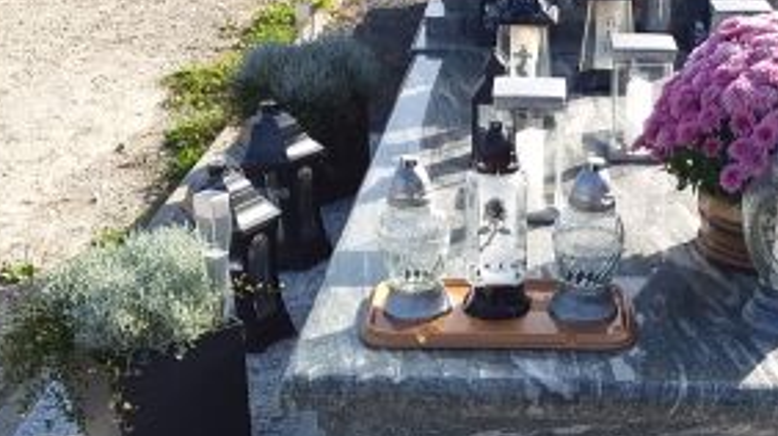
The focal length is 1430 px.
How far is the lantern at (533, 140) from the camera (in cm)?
261.9
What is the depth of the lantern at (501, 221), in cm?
223.0
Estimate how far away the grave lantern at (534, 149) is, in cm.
261.9
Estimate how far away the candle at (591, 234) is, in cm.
217.4
